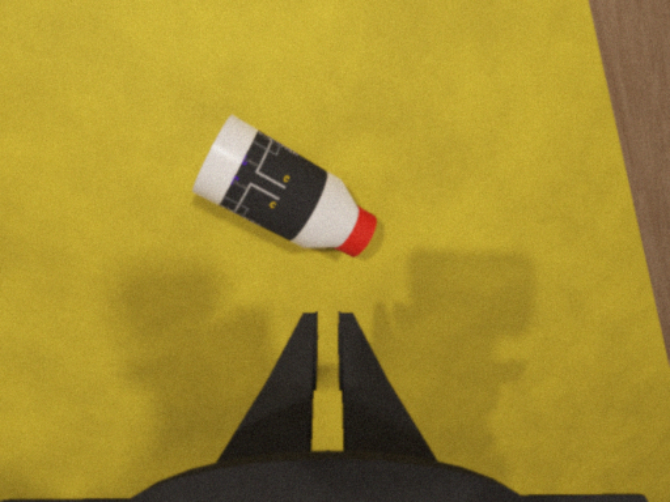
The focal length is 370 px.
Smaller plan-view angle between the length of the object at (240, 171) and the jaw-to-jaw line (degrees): 31°
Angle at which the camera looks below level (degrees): 66°
